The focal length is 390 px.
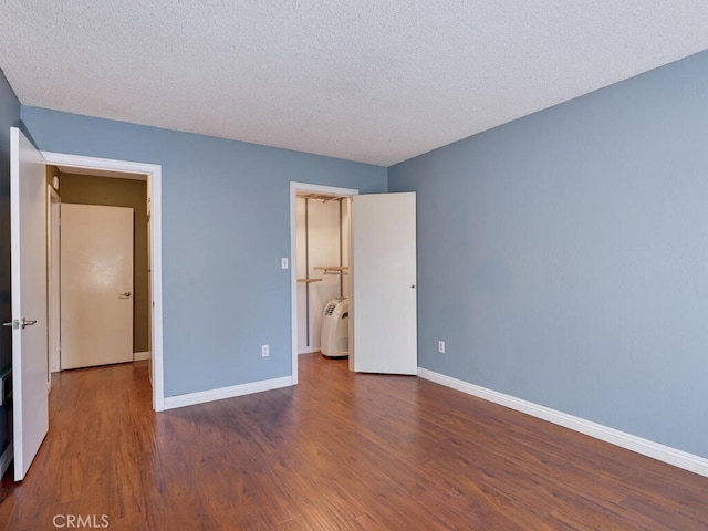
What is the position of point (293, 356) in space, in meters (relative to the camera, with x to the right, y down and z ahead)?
(-0.61, 0.93, 3.94)

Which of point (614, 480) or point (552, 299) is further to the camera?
point (552, 299)

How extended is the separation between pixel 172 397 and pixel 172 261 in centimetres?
116

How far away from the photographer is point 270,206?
3832 mm

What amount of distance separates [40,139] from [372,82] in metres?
2.48

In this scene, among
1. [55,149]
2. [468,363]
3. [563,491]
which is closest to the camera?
[563,491]

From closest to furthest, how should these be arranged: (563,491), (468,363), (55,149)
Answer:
(563,491) → (55,149) → (468,363)

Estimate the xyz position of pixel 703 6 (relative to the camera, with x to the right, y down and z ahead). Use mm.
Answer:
(1592, -1183, 1772)

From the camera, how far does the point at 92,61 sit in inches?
88.8

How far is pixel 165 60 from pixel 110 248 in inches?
136

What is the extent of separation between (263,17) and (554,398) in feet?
10.2

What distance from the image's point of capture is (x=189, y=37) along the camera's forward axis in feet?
6.57

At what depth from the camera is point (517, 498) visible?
6.50ft

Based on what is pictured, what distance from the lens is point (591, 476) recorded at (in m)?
2.18

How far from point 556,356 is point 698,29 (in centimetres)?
211

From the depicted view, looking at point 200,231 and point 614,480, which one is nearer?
point 614,480

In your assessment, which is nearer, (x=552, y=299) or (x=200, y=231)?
(x=552, y=299)

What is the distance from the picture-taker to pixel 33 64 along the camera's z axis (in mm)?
2279

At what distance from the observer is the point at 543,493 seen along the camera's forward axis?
2.02m

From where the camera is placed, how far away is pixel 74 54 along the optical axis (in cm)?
218

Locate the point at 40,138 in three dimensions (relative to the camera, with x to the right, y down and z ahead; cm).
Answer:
(-232, -94, 288)

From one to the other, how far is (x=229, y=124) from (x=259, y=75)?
933mm

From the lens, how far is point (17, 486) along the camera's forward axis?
211cm
